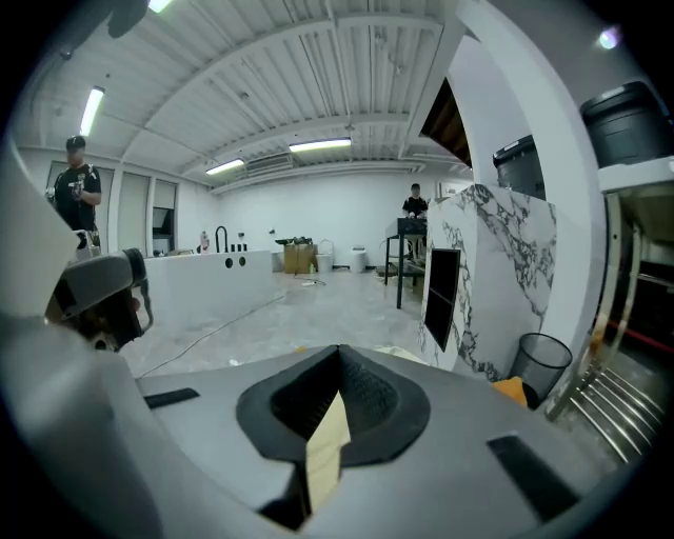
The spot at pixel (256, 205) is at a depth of 427.7 centimeters.
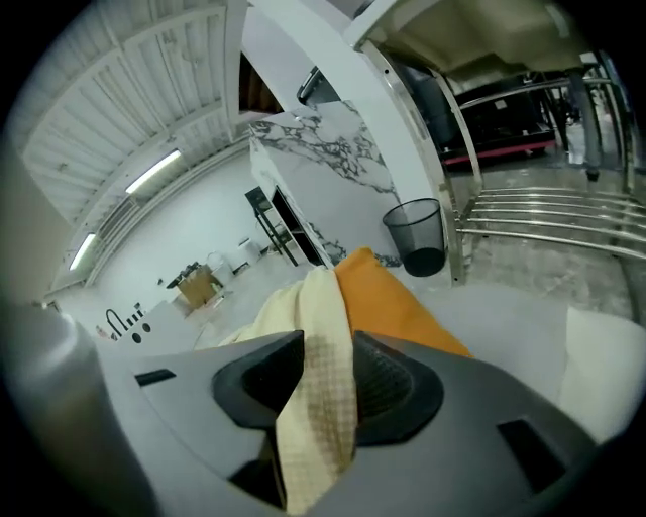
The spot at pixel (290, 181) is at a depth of 45.1 centimeters.
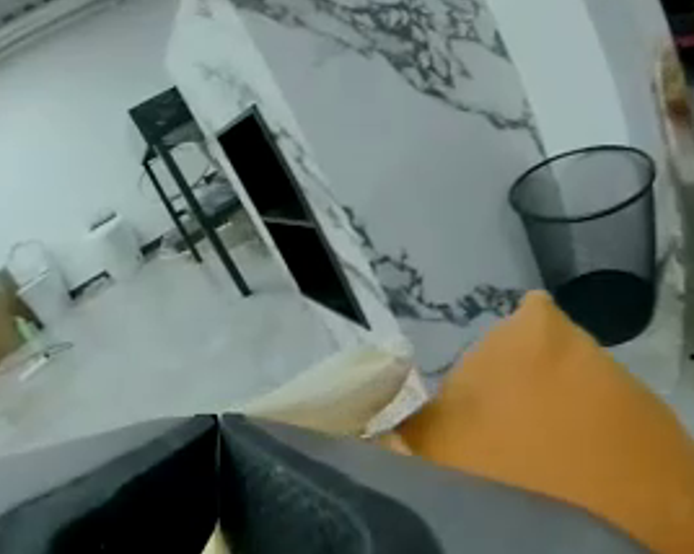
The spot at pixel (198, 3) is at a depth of 44.4 centimeters.
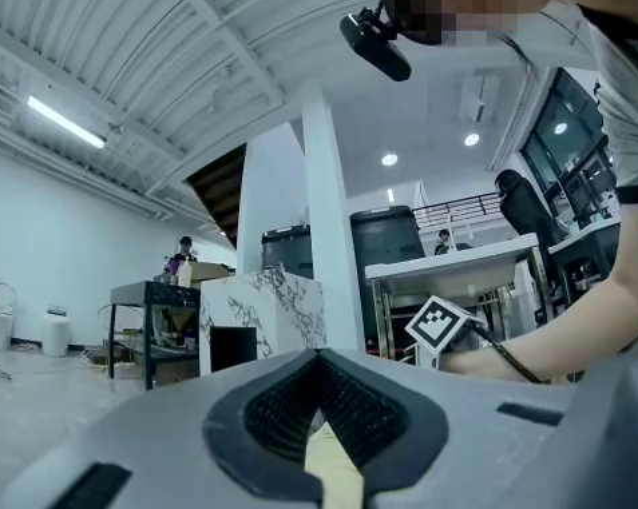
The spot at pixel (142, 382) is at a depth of 131.4 centimeters.
